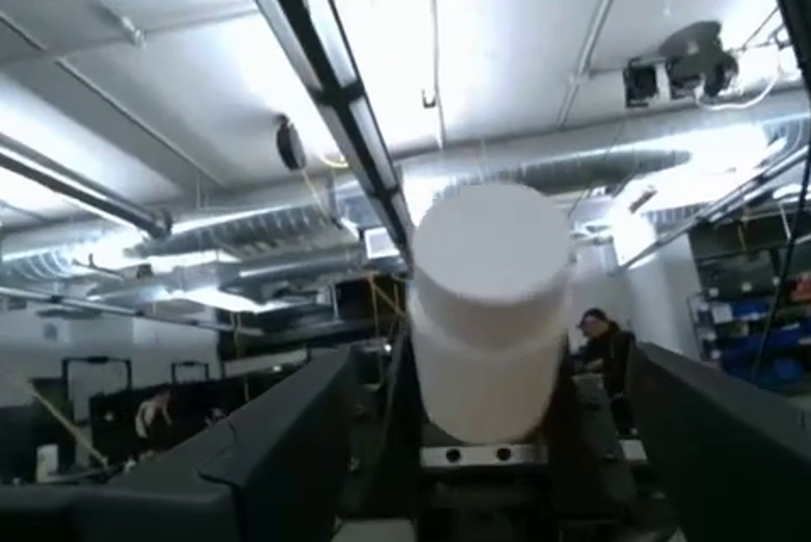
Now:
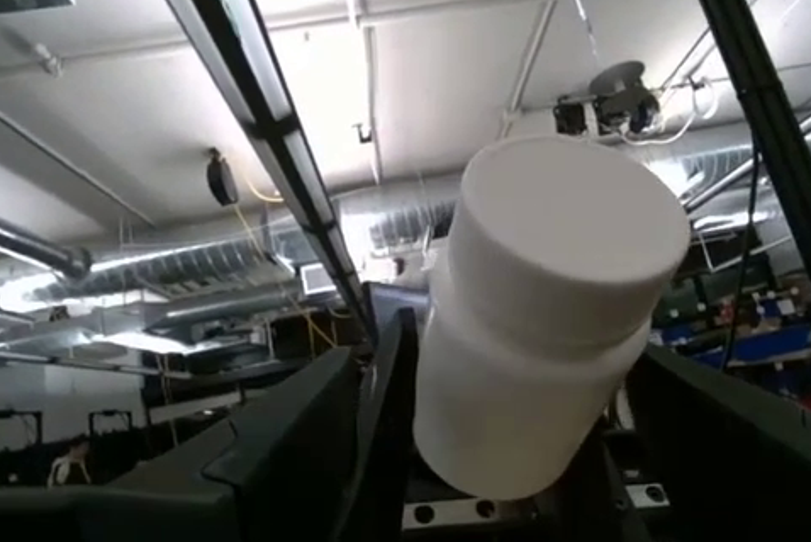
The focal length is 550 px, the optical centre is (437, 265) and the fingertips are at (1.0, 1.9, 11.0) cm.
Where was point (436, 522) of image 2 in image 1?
[464, 462]
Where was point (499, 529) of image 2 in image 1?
[518, 469]
